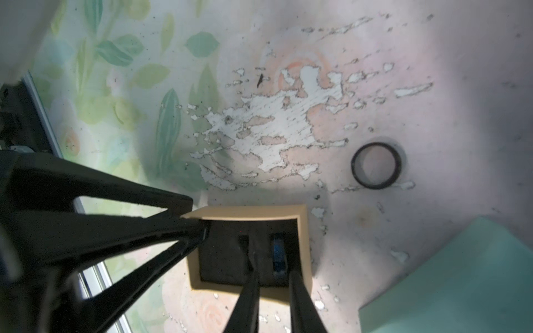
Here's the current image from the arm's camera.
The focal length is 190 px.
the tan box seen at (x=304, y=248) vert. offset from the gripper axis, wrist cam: up by 0.3 cm
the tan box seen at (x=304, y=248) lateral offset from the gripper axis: right by 1.9 cm
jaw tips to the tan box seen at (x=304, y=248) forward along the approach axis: 1.6 cm
